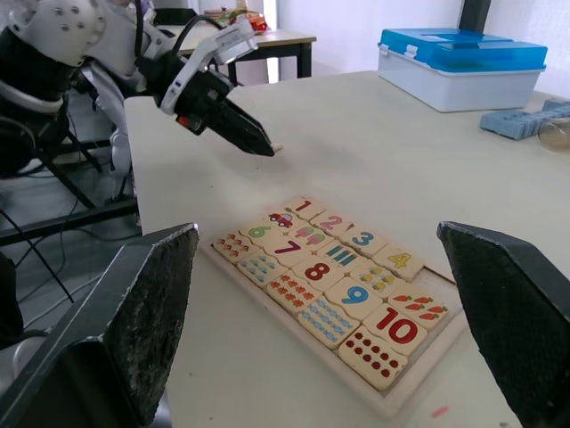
range to the surface at (167, 204) ... 37.5cm
closest between the surface at (561, 160) and the surface at (75, 325) ... the surface at (75, 325)
real distance the surface at (561, 160) to the surface at (390, 312) ... 35.7cm
